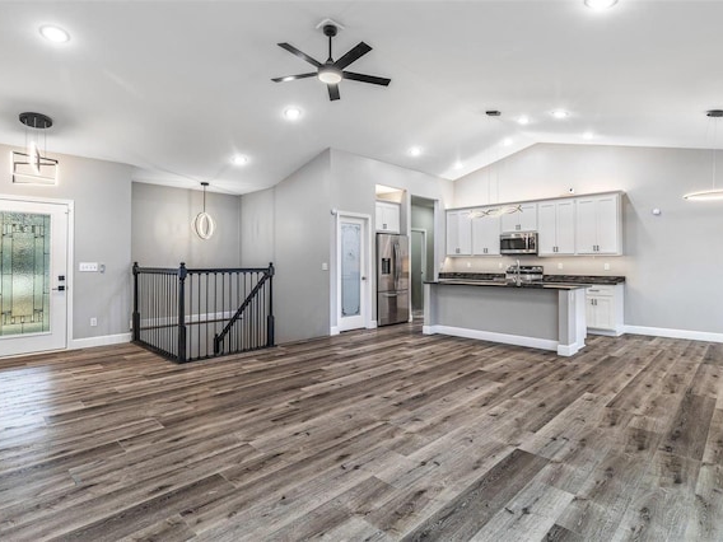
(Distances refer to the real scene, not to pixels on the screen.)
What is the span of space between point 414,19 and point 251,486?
12.1 feet

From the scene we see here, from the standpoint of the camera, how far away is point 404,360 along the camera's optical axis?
16.3 feet

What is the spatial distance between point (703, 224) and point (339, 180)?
5723mm

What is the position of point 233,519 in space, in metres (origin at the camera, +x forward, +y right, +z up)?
(1.95, -0.61, -1.19)

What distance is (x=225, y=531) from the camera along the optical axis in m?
1.87

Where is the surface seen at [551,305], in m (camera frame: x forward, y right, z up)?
(5.38, 2.56, -0.47)

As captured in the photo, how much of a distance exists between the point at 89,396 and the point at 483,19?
474 cm

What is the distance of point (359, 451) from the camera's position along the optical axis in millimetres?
2645

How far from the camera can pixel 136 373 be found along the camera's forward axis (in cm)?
457

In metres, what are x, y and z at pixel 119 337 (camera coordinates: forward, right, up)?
(6.29, -3.71, -1.02)

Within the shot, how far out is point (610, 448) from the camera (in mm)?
2633

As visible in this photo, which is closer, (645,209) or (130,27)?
(130,27)

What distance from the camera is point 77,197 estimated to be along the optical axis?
5.85m

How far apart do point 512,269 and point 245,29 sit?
5197 mm

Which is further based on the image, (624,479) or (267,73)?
(267,73)

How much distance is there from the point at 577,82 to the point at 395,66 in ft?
6.29

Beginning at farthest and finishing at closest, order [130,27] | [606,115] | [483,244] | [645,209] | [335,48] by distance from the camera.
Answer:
1. [483,244]
2. [645,209]
3. [606,115]
4. [335,48]
5. [130,27]

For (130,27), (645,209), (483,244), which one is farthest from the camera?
(483,244)

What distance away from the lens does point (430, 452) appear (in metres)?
2.62

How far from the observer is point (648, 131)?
5462 millimetres

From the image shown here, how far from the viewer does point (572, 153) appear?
7.42 m

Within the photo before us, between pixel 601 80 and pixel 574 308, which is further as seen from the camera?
pixel 574 308

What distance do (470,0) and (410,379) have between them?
337cm
